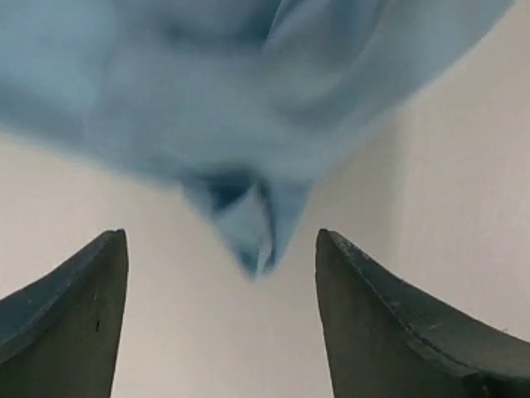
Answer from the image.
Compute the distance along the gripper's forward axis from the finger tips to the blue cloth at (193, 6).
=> about 15.7 centimeters
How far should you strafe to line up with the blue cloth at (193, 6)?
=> left: 1.4 centimeters
